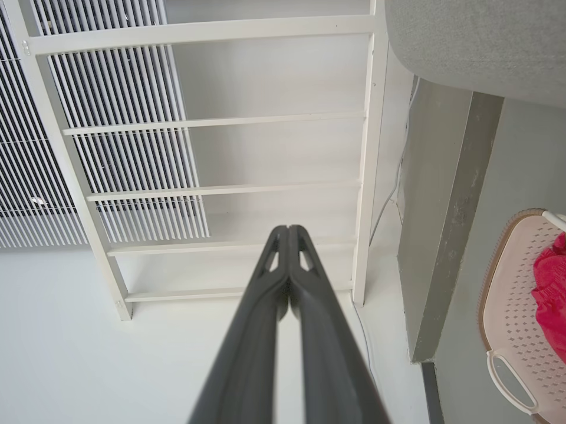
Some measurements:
The point at [66, 248] or the point at [506, 267], farther from camera?
=> The point at [66, 248] is the farther one.
Which one is less deep in the scene, the point at [63, 371] or the point at [486, 83]?
=> Should be the point at [486, 83].
What depth would a depth sensor at the camera report for the point at [87, 179]? A rough figure will do.
=> Depth: 0.85 meters.
I want the one farther from the camera, the point at [550, 287] or the point at [355, 171].
=> The point at [355, 171] is further away.
Estimate the real-world distance between the point at [550, 287] and the point at [506, 267]. A rough figure will do.
=> Somewhere around 0.06 meters.
